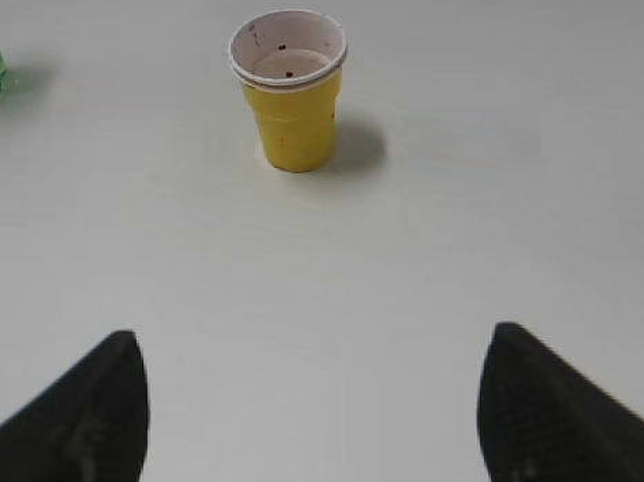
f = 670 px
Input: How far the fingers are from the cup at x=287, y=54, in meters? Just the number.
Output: 0.349
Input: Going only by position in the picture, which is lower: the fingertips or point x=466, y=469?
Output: point x=466, y=469
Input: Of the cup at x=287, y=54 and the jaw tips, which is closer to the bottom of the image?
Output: the jaw tips
